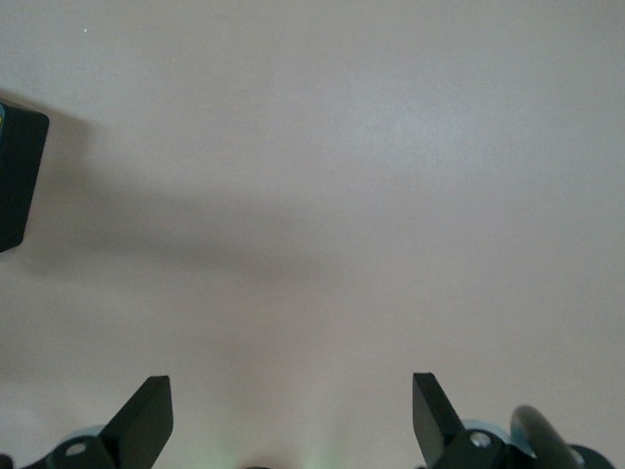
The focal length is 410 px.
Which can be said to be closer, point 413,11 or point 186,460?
point 413,11

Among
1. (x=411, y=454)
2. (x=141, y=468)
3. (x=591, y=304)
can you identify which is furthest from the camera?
(x=411, y=454)

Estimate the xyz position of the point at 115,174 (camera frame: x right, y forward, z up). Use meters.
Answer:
(-0.313, 0.655, 0.096)

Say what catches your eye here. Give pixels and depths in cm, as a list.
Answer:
- box (11, 178): 59.5 cm

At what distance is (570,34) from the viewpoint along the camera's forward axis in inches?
22.36

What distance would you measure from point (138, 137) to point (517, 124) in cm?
57.7

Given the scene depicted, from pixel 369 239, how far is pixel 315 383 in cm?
26.6

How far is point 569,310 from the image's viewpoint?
0.64 metres

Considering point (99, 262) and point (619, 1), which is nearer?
point (619, 1)

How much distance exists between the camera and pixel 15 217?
2.075 feet

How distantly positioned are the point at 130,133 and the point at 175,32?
16.8 cm

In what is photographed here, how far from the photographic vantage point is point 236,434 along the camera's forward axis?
73.0cm

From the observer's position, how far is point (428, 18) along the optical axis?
1.896 ft

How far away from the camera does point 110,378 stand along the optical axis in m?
0.73

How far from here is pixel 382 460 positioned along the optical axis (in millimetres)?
719

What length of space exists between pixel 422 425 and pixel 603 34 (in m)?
0.67

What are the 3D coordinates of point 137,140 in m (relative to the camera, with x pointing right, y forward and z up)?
(-0.274, 0.642, 0.148)

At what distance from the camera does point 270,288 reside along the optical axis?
67.3 cm
